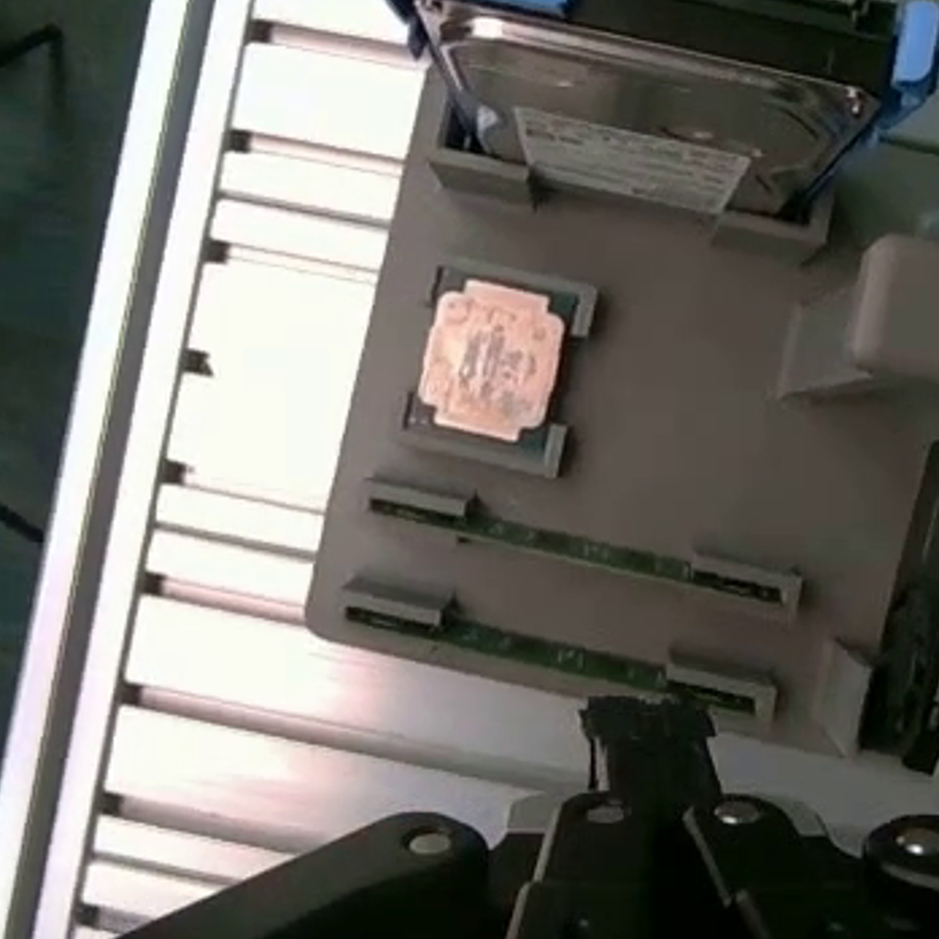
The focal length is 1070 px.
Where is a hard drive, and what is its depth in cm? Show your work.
Pixel: (627, 74)
Opposite edges: (398, 11), (886, 128)
Apparent size = √((886 − 398)² + (128 − 11)²) = 502 px
True size ≈ 11.0 cm
Depth = focal length × true size ÷ apparent size = 1070 × 11.0 ÷ 502 = 23.4 cm
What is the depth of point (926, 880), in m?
0.095
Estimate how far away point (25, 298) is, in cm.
122.2
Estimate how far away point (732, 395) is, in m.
0.360
